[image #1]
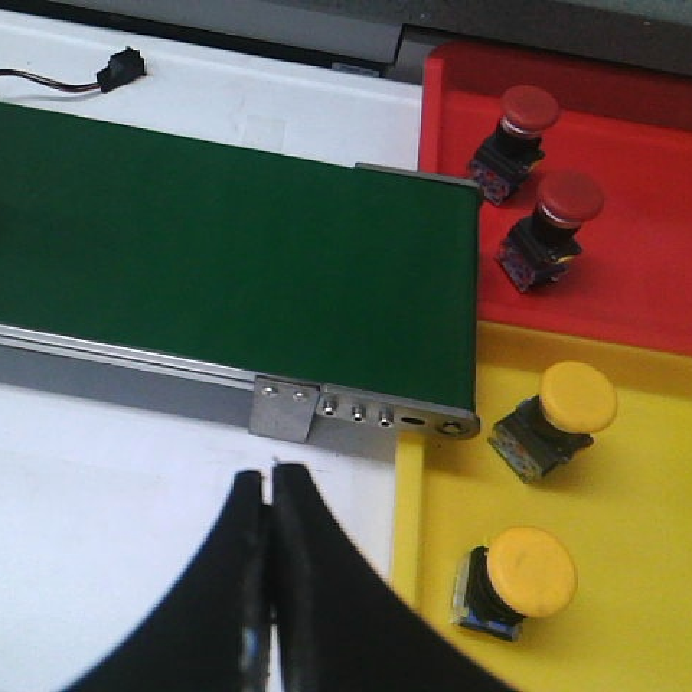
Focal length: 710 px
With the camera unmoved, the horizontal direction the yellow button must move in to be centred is left.
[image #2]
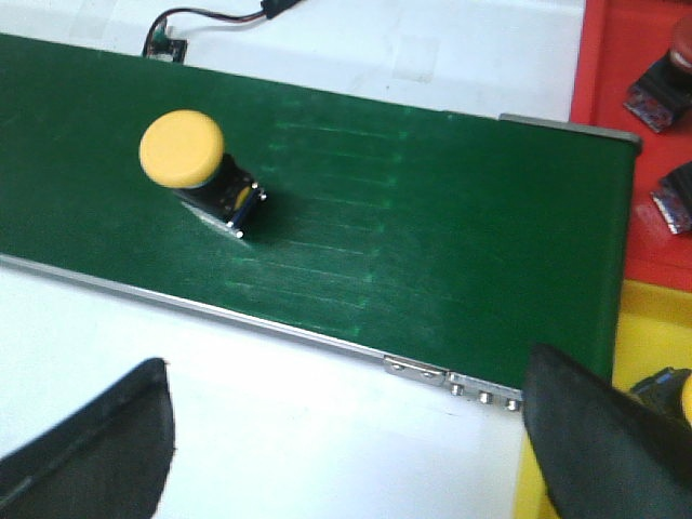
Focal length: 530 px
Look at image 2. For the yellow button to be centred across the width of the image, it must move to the right.
